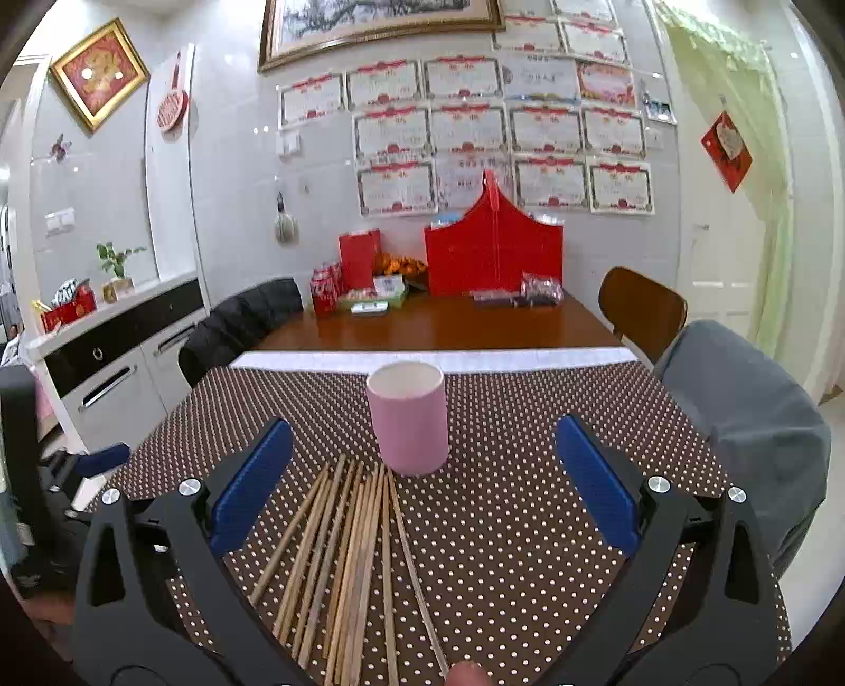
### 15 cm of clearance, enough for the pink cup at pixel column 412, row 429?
yes

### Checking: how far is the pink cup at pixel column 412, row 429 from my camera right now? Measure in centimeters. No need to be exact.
32 cm

